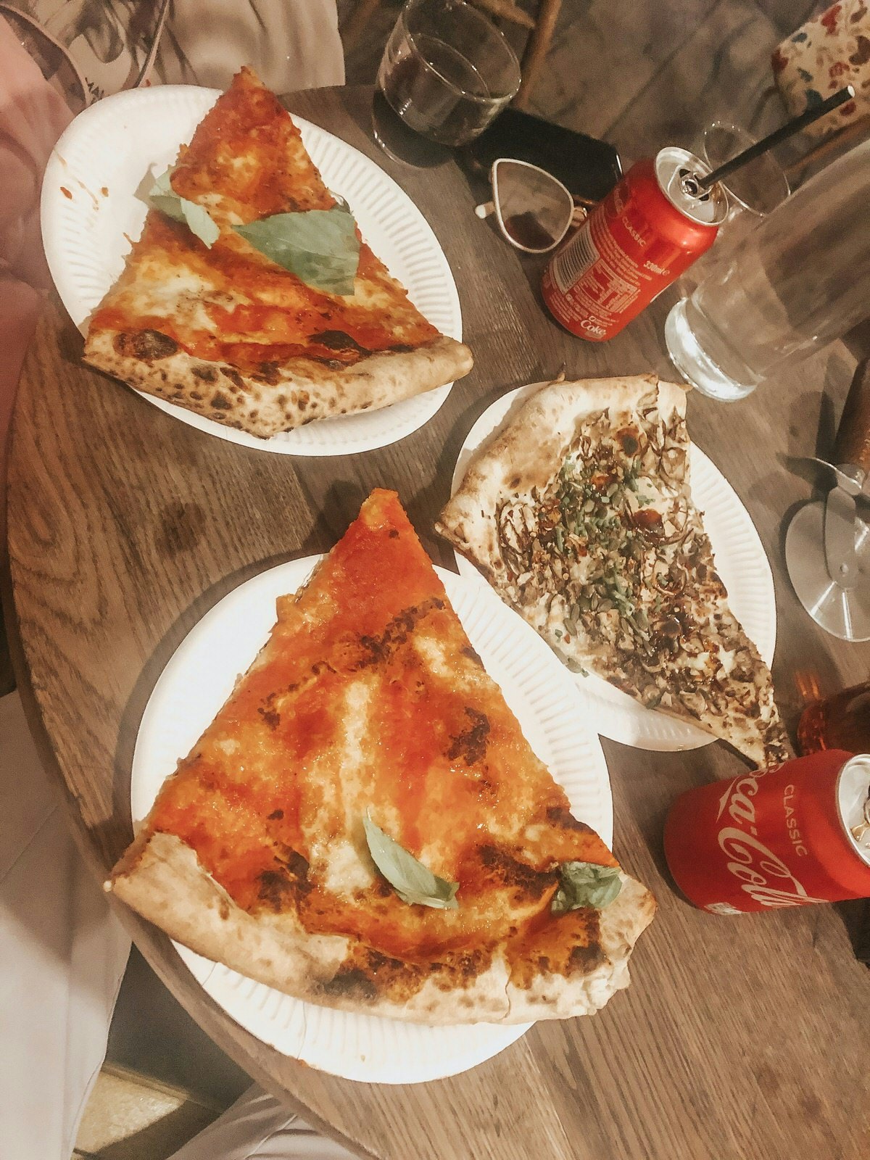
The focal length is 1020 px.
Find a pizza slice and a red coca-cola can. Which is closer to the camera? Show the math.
Pizza slice: pixel (386, 815), depth ≈ 45.4 cm
Red coca-cola can: pixel (634, 243), depth ≈ 55.0 cm
Compare the depths: 45.4 < 55.0
Closer to the camera: pizza slice
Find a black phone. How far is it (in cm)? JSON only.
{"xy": [548, 154], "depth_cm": 66.3}
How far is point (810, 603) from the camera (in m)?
0.624
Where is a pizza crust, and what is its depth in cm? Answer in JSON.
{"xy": [319, 958], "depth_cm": 41.1}
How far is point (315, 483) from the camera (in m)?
0.511
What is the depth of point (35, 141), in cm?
57.4
